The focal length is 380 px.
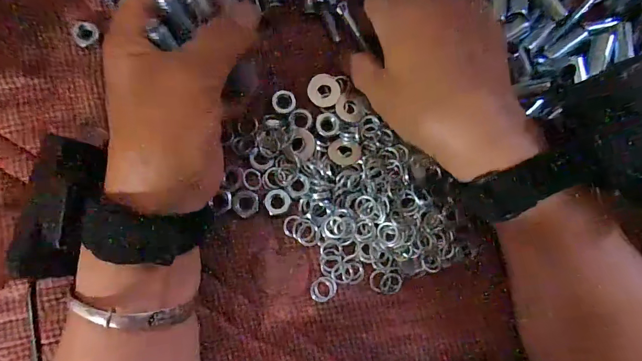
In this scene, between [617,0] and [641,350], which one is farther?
[617,0]

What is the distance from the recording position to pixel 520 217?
24.6 centimetres

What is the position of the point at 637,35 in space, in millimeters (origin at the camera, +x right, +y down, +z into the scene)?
(213, -98, 253)

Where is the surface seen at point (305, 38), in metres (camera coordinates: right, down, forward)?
(-0.011, -0.098, 0.259)

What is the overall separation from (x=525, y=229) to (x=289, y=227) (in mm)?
154

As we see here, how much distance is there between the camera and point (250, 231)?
0.24 meters

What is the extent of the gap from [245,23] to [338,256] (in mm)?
164

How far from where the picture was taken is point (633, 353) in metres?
0.22

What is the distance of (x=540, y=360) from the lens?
9.47 inches

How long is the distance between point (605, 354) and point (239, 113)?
26.6cm

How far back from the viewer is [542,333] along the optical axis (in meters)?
0.24

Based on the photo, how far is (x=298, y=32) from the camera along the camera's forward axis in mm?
259

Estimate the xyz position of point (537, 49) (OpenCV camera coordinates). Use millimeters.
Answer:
(151, -91, 261)

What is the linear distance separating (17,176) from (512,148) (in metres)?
0.29

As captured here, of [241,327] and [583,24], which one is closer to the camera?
[241,327]

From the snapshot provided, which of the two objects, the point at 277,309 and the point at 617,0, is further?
the point at 617,0

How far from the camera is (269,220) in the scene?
24.0 cm

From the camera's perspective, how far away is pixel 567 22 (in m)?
0.27

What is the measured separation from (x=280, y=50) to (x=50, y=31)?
157 mm

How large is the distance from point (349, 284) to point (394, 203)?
5.9cm

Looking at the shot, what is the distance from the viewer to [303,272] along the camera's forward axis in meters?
0.24
